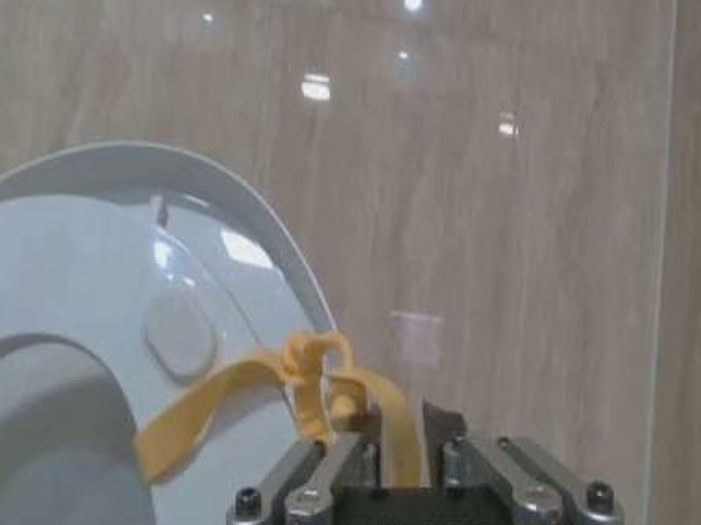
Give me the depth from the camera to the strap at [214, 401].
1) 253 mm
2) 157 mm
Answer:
1
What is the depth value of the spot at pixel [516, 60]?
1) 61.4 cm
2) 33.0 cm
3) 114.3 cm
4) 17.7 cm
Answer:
1
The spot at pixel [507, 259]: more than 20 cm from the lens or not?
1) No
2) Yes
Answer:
2
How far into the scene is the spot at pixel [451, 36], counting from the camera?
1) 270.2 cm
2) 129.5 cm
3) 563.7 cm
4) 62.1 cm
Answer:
4
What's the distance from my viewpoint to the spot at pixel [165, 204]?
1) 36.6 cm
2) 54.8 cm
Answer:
1
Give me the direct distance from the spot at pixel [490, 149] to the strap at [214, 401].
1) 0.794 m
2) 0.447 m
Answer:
2
